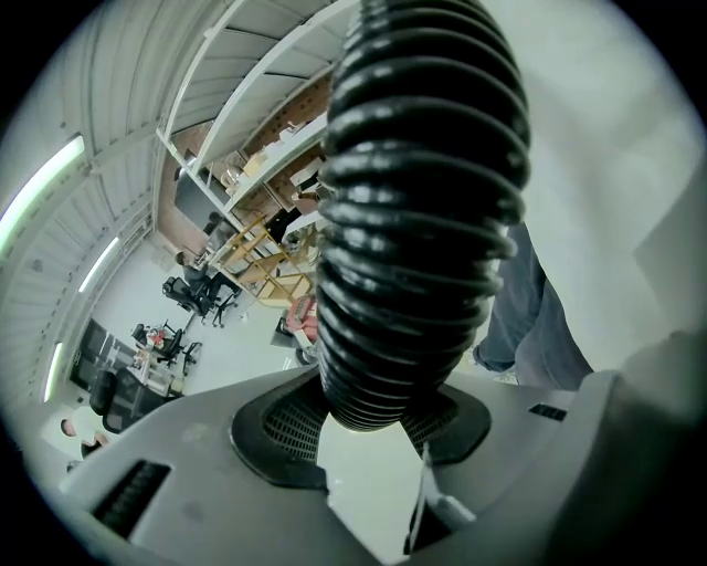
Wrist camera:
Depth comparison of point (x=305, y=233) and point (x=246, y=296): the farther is point (x=246, y=296).
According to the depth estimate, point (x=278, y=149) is 2.3 feet from the camera.
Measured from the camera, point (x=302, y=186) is 4.0 feet away.
